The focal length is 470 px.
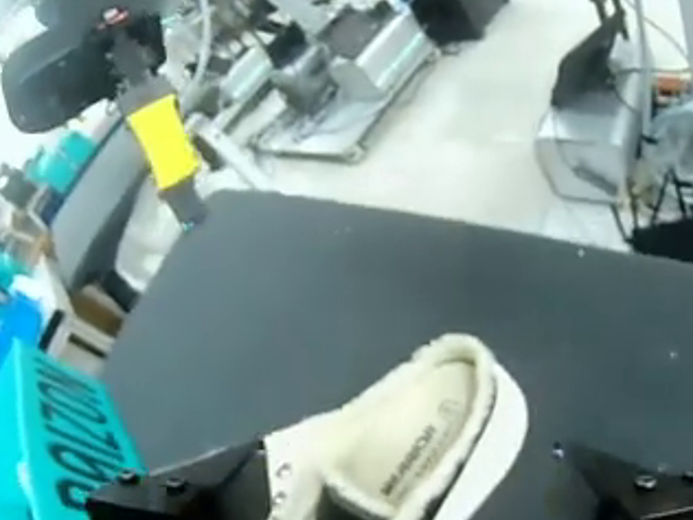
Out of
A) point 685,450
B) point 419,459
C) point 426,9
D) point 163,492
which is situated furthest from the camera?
point 426,9

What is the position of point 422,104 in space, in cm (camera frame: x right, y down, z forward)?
(30.9, -66.9, 189.1)

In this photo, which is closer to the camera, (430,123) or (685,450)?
(685,450)

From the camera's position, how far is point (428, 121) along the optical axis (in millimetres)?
1792

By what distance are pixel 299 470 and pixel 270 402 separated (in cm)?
16.4

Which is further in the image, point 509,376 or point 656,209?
point 656,209

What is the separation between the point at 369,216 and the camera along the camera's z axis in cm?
44.9

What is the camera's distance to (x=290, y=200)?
0.556m

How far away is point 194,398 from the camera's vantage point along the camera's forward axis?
0.458 metres

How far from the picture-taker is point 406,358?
330 millimetres

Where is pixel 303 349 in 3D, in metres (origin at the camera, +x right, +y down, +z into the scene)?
(-0.038, 0.078, 0.400)

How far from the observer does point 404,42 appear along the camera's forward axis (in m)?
1.901

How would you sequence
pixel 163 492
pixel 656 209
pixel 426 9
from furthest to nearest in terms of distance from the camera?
pixel 426 9 > pixel 656 209 > pixel 163 492

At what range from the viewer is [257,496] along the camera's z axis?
0.331 feet

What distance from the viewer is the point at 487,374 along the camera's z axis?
234 mm

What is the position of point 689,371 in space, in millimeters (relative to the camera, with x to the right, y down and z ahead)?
(192, 62, 204)

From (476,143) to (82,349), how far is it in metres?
1.470

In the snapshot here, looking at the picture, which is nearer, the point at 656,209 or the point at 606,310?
the point at 606,310

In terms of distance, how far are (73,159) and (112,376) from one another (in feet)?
7.499

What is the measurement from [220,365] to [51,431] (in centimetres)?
19.7

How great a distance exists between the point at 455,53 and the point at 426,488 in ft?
7.088

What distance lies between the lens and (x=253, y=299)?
1.599ft

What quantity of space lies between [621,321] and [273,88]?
10.251ft
